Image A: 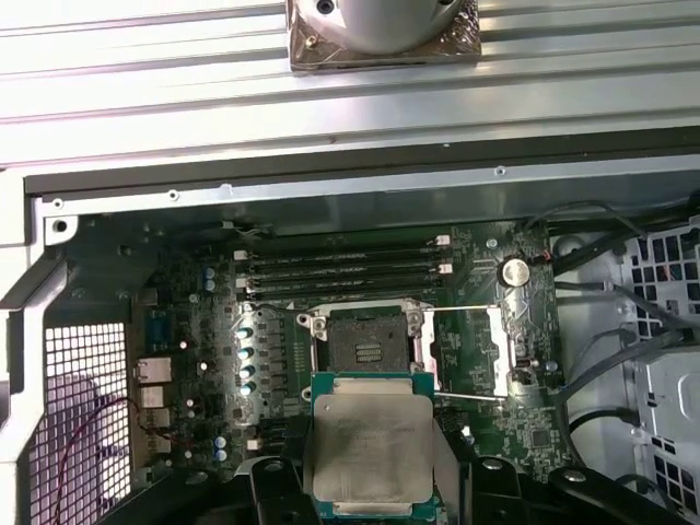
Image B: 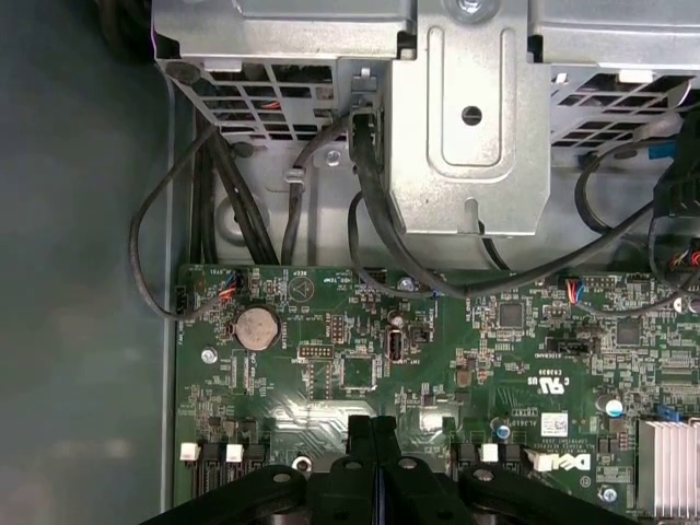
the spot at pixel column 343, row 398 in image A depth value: 16 centimeters
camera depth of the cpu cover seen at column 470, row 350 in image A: 32 centimeters
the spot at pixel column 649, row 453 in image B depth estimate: 20 centimeters
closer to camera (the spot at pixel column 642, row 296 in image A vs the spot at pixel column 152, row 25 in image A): The spot at pixel column 642, row 296 in image A
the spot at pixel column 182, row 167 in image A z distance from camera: 18 centimeters
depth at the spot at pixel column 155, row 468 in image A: 30 centimeters
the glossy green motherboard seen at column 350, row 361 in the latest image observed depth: 21 centimeters
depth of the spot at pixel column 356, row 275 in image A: 33 centimeters
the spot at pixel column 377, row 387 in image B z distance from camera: 21 centimeters
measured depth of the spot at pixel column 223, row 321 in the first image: 33 centimeters
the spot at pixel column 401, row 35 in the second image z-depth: 13 centimeters
